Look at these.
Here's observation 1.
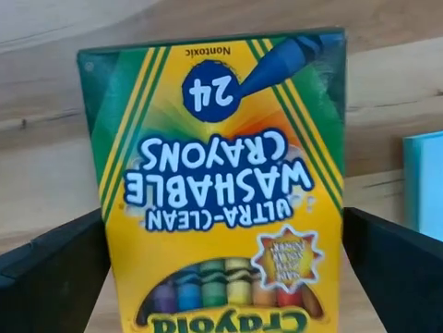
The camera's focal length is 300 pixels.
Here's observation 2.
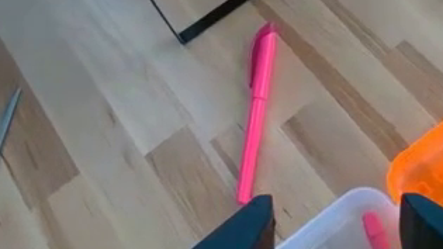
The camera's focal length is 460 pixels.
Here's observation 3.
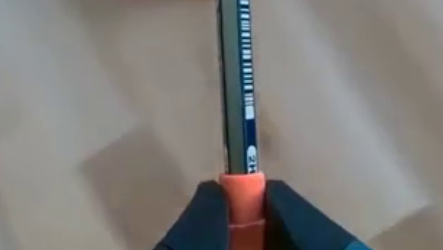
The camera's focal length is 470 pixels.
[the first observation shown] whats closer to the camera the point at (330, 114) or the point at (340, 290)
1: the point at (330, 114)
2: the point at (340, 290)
1
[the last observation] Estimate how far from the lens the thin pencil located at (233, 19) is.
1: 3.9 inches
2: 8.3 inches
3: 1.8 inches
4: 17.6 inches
1
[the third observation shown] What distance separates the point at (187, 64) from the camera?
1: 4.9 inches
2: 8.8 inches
2
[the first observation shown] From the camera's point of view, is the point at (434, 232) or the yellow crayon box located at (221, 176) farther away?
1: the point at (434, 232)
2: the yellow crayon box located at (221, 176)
1
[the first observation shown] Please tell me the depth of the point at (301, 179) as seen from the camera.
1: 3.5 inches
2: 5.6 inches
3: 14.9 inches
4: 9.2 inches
1
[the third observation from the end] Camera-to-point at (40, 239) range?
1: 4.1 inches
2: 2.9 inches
2
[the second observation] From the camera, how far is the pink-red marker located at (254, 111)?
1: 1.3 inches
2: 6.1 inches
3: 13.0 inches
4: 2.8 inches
3
